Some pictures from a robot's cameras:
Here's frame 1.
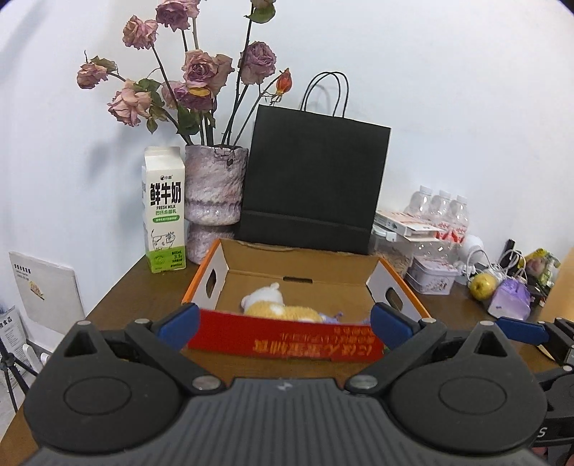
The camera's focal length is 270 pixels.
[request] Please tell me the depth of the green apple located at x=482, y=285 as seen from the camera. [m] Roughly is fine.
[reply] Around 0.50 meters.
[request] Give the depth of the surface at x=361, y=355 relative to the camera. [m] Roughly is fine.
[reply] About 0.32 meters.
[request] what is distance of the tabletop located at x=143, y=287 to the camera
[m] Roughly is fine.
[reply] I'd estimate 0.41 meters.
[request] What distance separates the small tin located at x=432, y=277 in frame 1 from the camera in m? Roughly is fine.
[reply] 0.52 meters.
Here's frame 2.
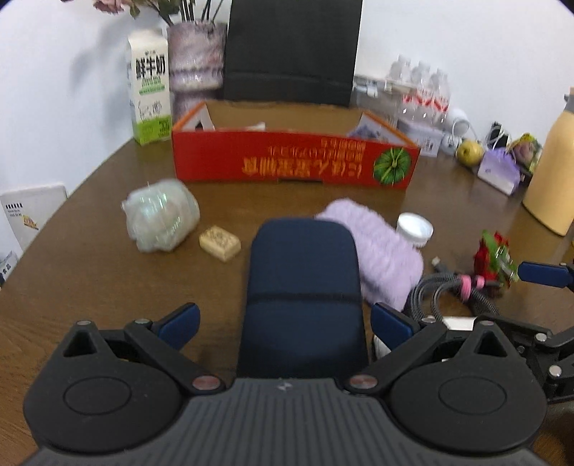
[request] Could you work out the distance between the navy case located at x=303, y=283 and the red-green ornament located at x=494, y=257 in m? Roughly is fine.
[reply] Close to 0.19 meters.
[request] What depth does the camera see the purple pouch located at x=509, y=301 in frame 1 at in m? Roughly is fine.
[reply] The camera is 0.42 meters from the purple pouch located at x=509, y=301 in frame 1.
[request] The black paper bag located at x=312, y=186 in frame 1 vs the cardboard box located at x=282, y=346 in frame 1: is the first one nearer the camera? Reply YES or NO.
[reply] NO
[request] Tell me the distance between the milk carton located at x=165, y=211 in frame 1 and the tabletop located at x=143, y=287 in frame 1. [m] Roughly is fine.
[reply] Around 0.14 meters, point to point.
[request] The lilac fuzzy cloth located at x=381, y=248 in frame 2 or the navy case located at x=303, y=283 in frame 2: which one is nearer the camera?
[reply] The closer one is the navy case.
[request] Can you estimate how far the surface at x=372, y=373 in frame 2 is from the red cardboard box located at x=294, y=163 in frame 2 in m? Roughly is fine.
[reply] About 0.29 meters.
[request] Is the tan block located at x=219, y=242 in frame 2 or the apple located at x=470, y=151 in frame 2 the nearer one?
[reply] The closer one is the tan block.
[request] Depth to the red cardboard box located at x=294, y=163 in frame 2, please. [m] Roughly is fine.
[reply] The depth is 0.32 meters.
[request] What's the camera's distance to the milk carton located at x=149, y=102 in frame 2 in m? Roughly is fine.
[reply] 0.40 meters or so.
